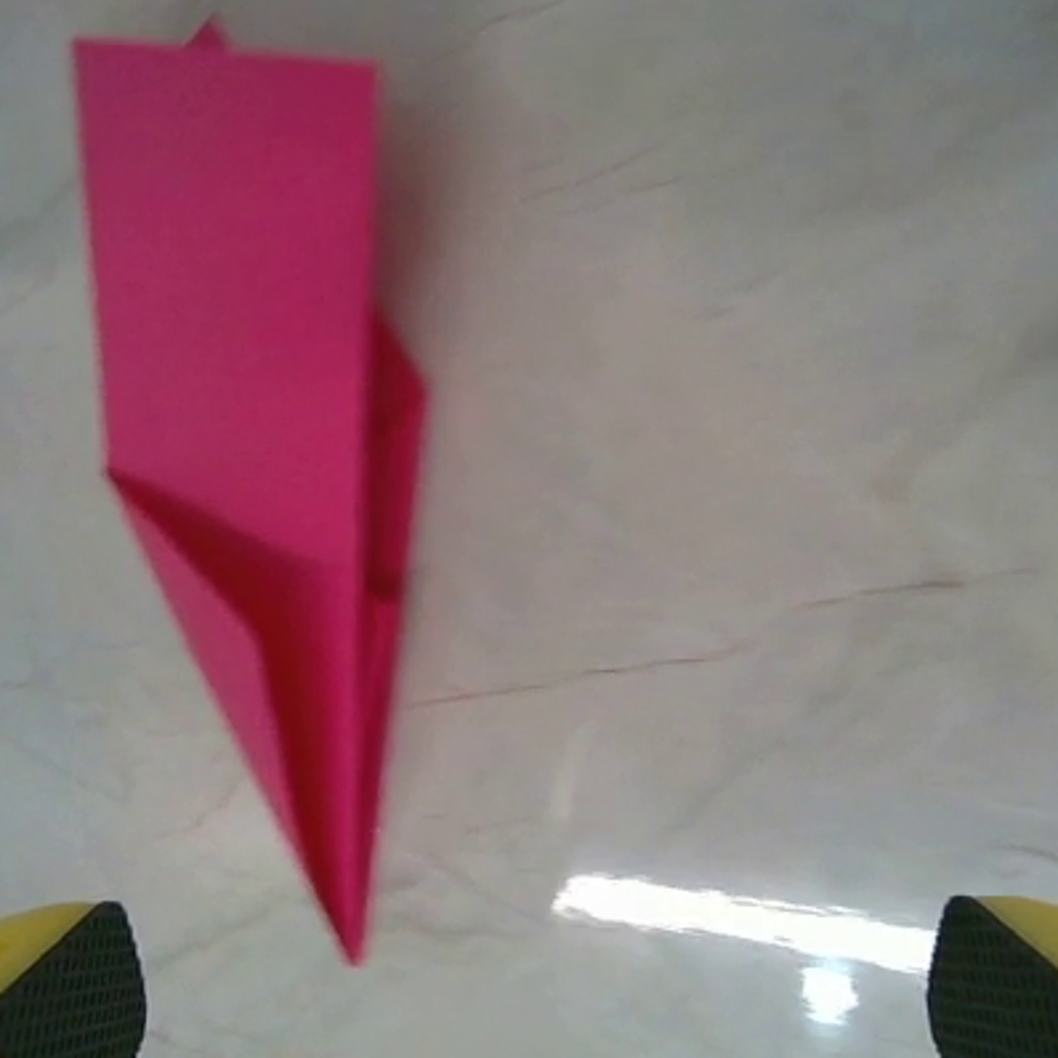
Q: Need the paper at (259, 394)'s length.
A: 0.169 meters
